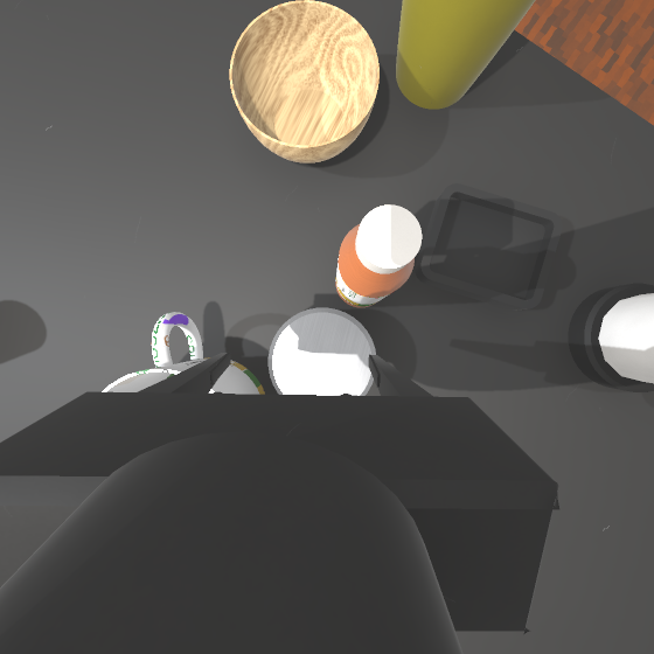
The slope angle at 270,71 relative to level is 61°.
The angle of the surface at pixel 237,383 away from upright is 0°.
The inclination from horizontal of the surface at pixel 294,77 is 51°.
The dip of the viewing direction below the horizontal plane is 89°.
